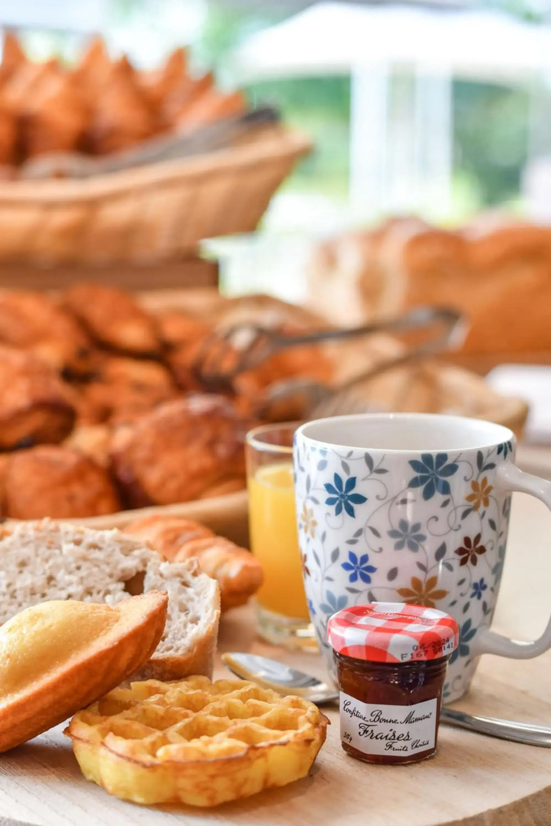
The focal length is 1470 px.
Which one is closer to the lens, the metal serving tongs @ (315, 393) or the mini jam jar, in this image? the mini jam jar
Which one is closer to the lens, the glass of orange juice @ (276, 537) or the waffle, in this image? the waffle
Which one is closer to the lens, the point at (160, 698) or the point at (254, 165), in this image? the point at (160, 698)
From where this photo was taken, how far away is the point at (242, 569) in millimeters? 577 mm
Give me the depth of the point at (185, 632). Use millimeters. 534 mm
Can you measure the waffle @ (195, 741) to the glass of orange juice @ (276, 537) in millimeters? 154 mm
